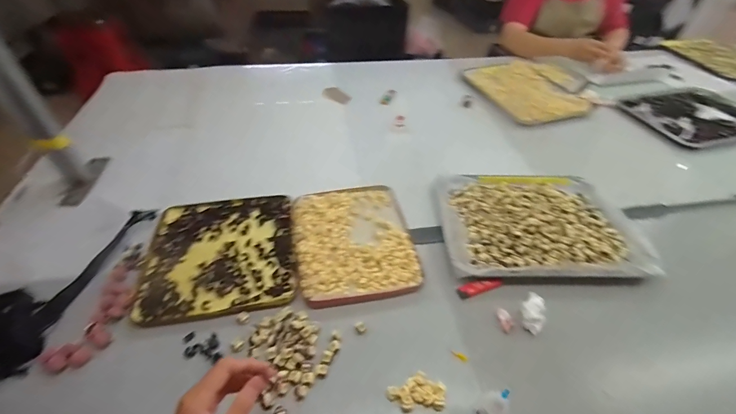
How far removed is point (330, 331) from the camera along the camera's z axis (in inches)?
19.29

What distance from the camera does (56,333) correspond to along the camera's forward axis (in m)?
0.472

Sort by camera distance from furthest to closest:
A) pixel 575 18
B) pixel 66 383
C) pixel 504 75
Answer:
pixel 575 18
pixel 504 75
pixel 66 383

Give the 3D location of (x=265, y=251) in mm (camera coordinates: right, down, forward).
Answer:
(-177, 77, 592)

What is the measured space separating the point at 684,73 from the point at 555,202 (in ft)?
3.054

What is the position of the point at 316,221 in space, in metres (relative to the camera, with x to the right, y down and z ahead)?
(-0.096, 0.027, 0.638)

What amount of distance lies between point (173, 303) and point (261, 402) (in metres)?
0.207

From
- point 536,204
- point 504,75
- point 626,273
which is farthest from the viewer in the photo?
point 504,75

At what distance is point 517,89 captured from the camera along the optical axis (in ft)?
3.373

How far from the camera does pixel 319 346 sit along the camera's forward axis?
0.481 meters

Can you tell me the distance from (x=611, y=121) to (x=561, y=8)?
581 mm

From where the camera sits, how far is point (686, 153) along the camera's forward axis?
34.46 inches

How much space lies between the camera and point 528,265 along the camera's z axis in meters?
0.567

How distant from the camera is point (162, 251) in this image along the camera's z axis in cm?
58.1

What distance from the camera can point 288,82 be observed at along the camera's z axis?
1.202 m

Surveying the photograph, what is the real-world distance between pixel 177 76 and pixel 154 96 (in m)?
0.093

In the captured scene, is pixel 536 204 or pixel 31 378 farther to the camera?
pixel 536 204

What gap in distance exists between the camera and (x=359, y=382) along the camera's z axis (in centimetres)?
45.9

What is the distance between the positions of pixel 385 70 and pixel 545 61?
1.849 feet

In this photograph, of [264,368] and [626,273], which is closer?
[264,368]

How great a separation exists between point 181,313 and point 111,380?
4.20 inches

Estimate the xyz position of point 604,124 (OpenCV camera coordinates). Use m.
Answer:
(0.653, -0.227, 0.945)

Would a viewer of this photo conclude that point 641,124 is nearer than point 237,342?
No
